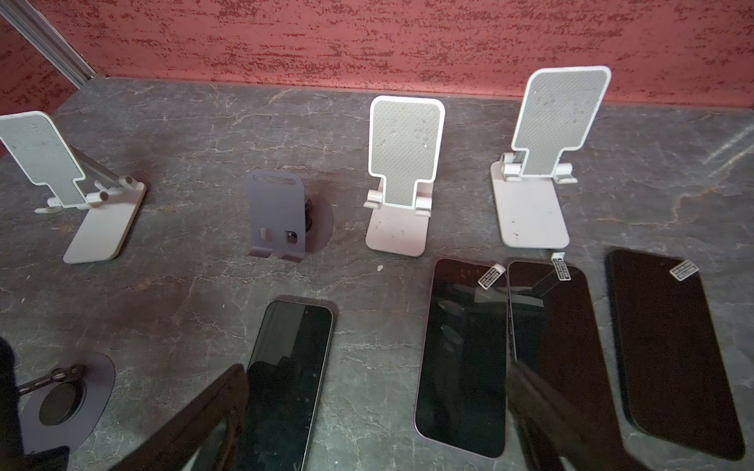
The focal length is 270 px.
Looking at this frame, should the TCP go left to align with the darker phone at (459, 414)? Nope.
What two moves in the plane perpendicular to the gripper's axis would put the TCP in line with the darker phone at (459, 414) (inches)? Move the gripper 2.7 in to the right and 5.1 in down.
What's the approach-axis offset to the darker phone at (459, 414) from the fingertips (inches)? 2.6 in along the approach axis.
